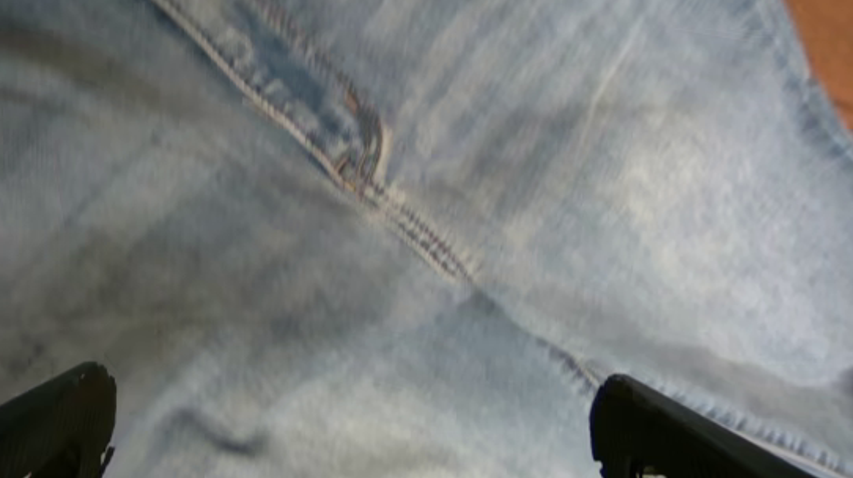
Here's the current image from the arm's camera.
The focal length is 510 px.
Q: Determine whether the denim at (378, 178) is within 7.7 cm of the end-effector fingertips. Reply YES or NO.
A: NO
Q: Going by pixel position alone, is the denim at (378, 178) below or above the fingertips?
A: above
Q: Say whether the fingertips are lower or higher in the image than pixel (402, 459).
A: higher
